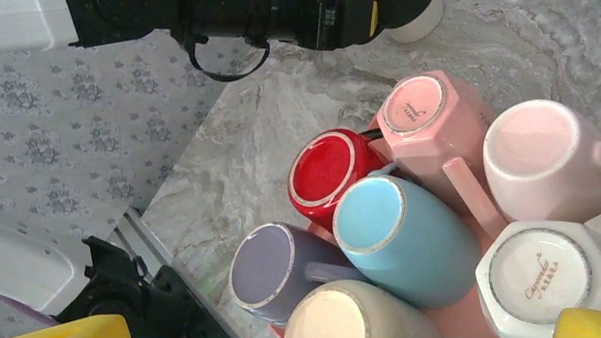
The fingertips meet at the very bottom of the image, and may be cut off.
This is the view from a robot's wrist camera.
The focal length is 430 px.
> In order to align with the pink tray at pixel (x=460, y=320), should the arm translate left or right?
Right, as far as I can tell.
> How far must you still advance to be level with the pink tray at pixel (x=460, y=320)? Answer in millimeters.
172mm.
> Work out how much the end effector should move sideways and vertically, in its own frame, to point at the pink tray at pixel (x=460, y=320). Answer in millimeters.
Go 91mm to the right and 167mm down.
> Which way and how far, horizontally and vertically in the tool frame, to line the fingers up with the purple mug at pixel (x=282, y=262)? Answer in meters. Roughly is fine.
Move 0.04m to the left and 0.14m down.
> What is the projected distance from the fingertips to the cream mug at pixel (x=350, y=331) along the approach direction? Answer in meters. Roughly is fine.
Looks like 0.13m.
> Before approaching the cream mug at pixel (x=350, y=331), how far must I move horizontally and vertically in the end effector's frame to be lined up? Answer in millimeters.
You'd move 7mm to the right and 131mm down.
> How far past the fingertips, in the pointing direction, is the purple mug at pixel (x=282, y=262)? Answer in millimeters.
It's 205mm.
